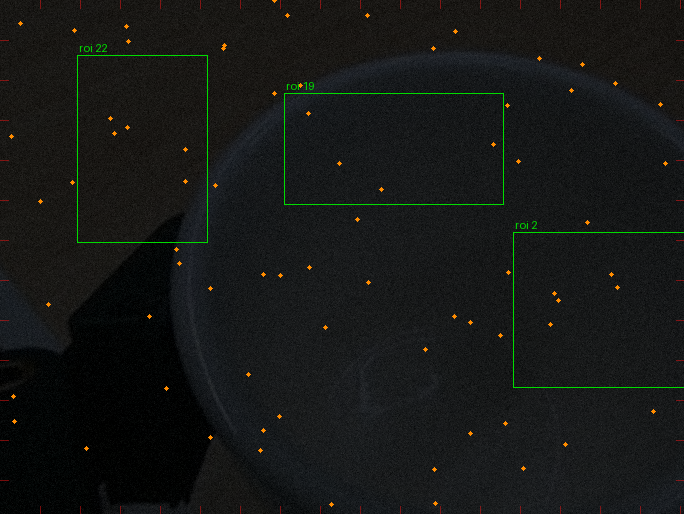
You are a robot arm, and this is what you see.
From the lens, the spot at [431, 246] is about 111 mm away.
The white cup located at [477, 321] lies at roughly 121 mm from the camera.
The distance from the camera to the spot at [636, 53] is 315 mm.
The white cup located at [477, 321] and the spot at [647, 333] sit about 37 mm from each other.
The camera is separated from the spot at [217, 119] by 294 mm.
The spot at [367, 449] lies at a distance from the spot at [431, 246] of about 38 mm.
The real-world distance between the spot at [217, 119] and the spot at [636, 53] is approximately 216 mm.
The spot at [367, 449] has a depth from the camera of 112 mm.
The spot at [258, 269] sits 93 mm from the camera.
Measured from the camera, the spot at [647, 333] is 90 mm away.
